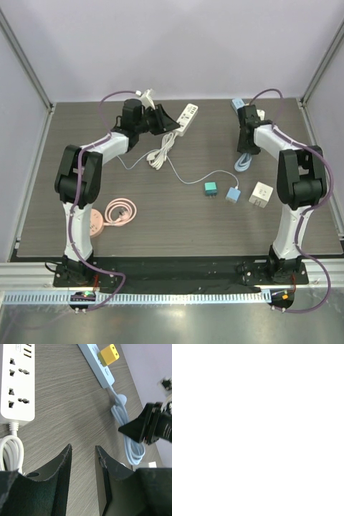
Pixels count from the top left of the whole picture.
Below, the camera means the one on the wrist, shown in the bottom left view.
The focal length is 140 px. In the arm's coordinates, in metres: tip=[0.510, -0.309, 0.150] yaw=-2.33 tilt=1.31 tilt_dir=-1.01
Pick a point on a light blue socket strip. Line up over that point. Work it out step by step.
Light blue socket strip: pixel (96, 364)
Spot straight below the gripper: (30, 458)
Offset right in the image ≈ 0.136 m
Offset up in the image ≈ 0.269 m
Image right, in the arm's axes = (cos(yaw), sin(yaw)) = (cos(-2.33), sin(-2.33)) = (-0.688, -0.725)
Image up, in the arm's axes = (-sin(yaw), cos(yaw)) = (0.725, -0.688)
Move = offset right · image right + offset up · image up = 0.136 · (-0.688, -0.725) + 0.269 · (0.725, -0.688) = (0.101, -0.284) m
Target = tip + move = (0.510, -0.309) + (0.101, -0.284) = (0.611, -0.593) m
Distance to move = √(0.101² + (-0.284)²) = 0.301 m
Already lined up (within 0.02 m)? 0.301 ≥ 0.02, so no
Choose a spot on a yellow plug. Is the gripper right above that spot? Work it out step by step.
Yellow plug: pixel (108, 354)
Spot straight below the gripper: (30, 458)
Offset right in the image ≈ 0.150 m
Offset up in the image ≈ 0.290 m
Image right, in the arm's axes = (cos(yaw), sin(yaw)) = (cos(-2.33), sin(-2.33)) = (-0.688, -0.725)
Image up, in the arm's axes = (-sin(yaw), cos(yaw)) = (0.725, -0.688)
Move = offset right · image right + offset up · image up = 0.150 · (-0.688, -0.725) + 0.290 · (0.725, -0.688) = (0.107, -0.308) m
Target = tip + move = (0.510, -0.309) + (0.107, -0.308) = (0.617, -0.617) m
Distance to move = √(0.107² + (-0.308)²) = 0.326 m
Lined up (within 0.02 m)? 0.326 ≥ 0.02, so no
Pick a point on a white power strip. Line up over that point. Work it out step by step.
White power strip: pixel (14, 378)
Spot straight below the gripper: (30, 458)
Offset right in the image ≈ -0.055 m
Offset up in the image ≈ 0.112 m
Image right, in the arm's axes = (cos(yaw), sin(yaw)) = (cos(-2.33), sin(-2.33)) = (-0.688, -0.725)
Image up, in the arm's axes = (-sin(yaw), cos(yaw)) = (0.725, -0.688)
Move = offset right · image right + offset up · image up = -0.055 · (-0.688, -0.725) + 0.112 · (0.725, -0.688) = (0.119, -0.037) m
Target = tip + move = (0.510, -0.309) + (0.119, -0.037) = (0.629, -0.346) m
Distance to move = √(0.119² + (-0.037)²) = 0.125 m
Already lined up (within 0.02 m)? 0.125 ≥ 0.02, so no
